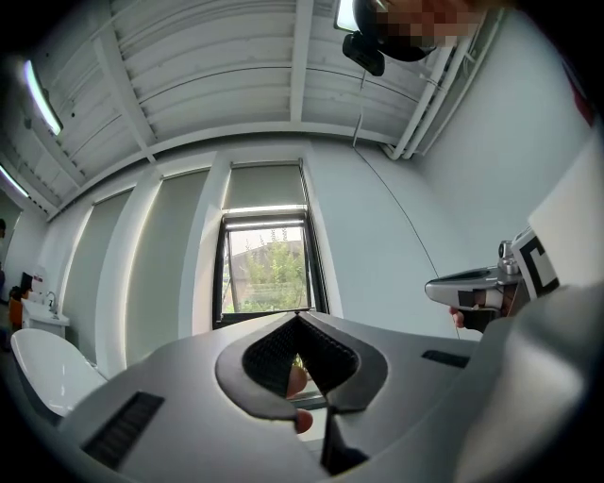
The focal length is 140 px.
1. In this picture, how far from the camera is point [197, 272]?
I'd estimate 68.0 centimeters.
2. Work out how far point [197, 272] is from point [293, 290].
I get 78.6 centimeters.
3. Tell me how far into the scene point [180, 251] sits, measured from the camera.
The camera is 90.7 centimeters from point [180, 251].
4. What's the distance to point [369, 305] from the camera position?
Approximately 67.9 centimeters.
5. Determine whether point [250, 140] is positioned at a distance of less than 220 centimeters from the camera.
Yes.
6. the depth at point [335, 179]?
The camera is 108.7 centimeters from point [335, 179].
